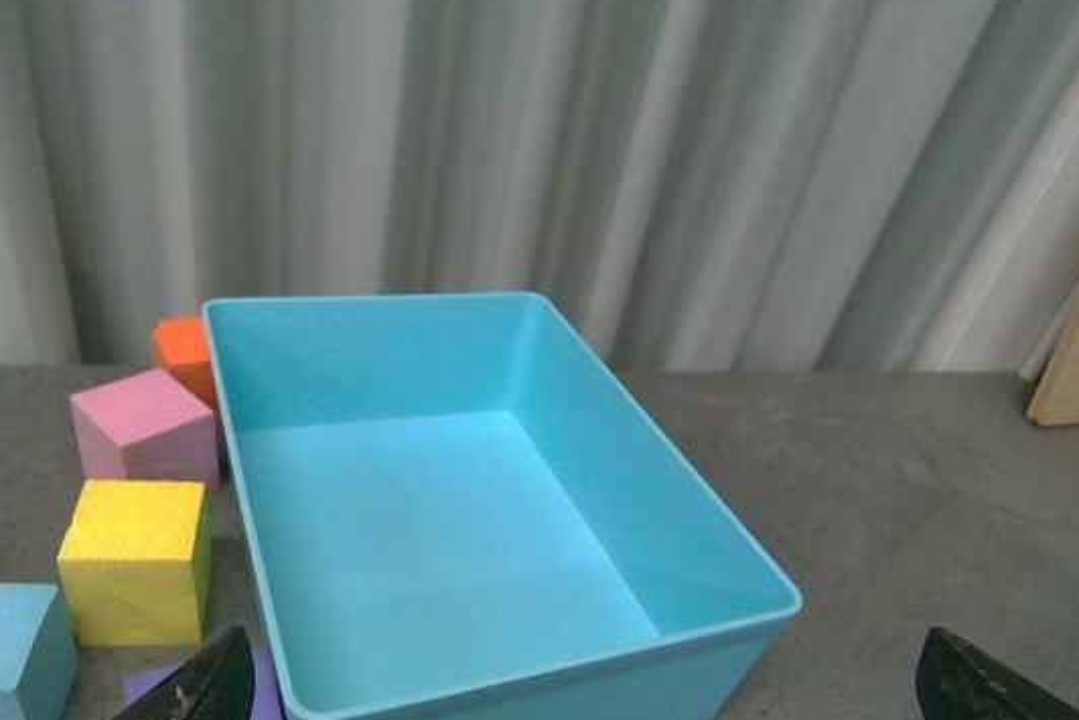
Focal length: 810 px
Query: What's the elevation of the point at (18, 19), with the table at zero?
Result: 0.233 meters
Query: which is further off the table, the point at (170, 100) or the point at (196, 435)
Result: The point at (170, 100)
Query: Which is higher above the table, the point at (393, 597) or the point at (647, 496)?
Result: The point at (647, 496)
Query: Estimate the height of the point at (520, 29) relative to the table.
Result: 0.269 meters
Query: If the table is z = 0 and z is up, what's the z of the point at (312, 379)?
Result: 0.041 meters
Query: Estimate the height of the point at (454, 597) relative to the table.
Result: 0.000 meters
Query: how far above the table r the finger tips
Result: 0.271 meters
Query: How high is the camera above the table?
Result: 0.345 meters
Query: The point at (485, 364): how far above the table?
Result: 0.050 meters
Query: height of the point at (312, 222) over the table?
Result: 0.106 meters
